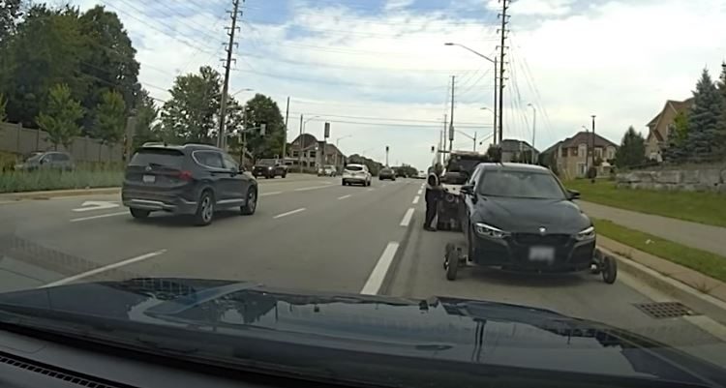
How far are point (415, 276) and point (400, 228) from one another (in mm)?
6978

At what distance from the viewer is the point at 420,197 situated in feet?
108

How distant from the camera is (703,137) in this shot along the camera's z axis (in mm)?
46844

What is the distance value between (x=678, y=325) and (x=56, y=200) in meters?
18.6

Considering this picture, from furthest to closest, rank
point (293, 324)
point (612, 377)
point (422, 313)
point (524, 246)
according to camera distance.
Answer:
1. point (524, 246)
2. point (422, 313)
3. point (293, 324)
4. point (612, 377)

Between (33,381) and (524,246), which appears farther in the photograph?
(524,246)

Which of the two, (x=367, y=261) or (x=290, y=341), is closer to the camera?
(x=290, y=341)

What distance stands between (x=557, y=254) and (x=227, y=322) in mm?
6700

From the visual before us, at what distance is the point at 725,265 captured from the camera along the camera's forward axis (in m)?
10.7

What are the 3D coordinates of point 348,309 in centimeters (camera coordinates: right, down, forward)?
(-8, 68, 415)

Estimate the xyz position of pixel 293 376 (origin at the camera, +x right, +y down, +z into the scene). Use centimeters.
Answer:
(-28, 73, 281)

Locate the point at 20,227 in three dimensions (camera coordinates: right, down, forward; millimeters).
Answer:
(-6616, 655, 13625)

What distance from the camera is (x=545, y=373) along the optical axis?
9.20 feet

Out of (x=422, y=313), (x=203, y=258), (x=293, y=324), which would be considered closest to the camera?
(x=293, y=324)

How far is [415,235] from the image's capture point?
15.8 m

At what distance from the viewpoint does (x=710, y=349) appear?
6.31m

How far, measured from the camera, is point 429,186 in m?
16.9

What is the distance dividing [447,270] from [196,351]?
721 cm

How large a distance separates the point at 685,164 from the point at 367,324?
3410cm

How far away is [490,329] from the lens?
3.71 m

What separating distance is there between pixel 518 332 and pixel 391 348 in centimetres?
92

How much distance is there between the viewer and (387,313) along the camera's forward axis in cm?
412

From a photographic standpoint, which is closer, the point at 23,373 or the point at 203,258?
the point at 23,373
